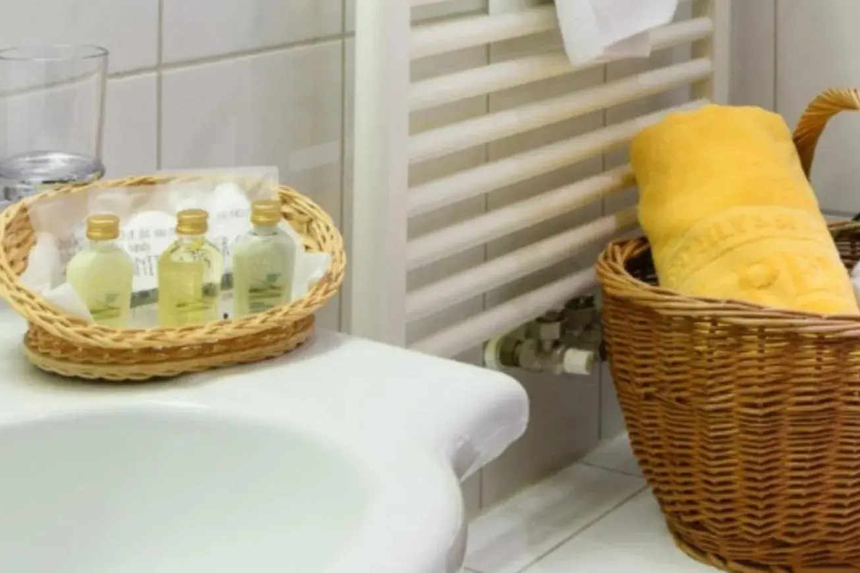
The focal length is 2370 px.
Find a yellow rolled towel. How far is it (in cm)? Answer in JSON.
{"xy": [736, 212], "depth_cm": 190.6}
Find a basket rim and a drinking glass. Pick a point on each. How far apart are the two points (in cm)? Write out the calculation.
Basket rim: pixel (829, 324), depth ≈ 180.7 cm
Drinking glass: pixel (49, 114), depth ≈ 148.1 cm
Difference across the image ≈ 53.4 cm
Depth difference = 180.7 − 148.1 = 32.6 cm
Distance = √(difference across the image² + depth difference²) = √(53.4² + 32.6²) = 62.6 cm
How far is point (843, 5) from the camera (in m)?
2.232
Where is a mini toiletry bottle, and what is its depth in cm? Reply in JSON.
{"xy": [263, 261], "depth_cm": 145.2}
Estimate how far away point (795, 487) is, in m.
1.879
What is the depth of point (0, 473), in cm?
133.5
